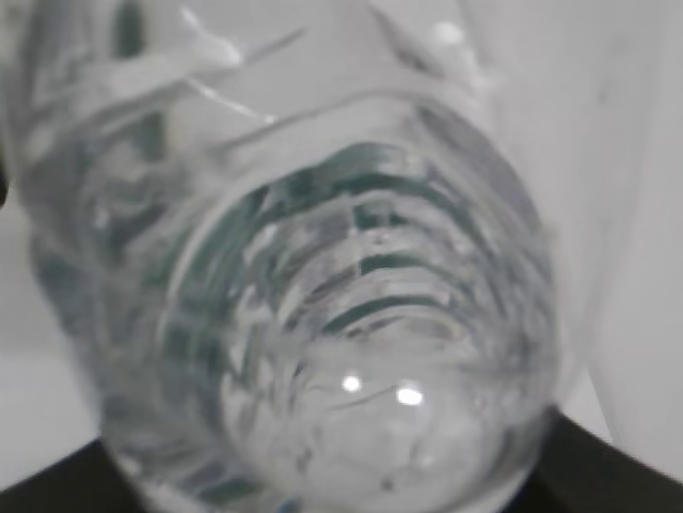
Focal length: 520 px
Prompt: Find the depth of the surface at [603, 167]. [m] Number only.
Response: 0.505

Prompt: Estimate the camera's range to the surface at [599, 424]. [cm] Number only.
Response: 50.2

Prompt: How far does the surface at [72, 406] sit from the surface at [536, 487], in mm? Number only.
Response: 265

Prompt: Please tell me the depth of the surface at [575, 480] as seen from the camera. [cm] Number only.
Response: 6.4

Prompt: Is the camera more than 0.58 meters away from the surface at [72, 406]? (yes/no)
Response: No.

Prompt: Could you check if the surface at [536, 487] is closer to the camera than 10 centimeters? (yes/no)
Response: Yes.

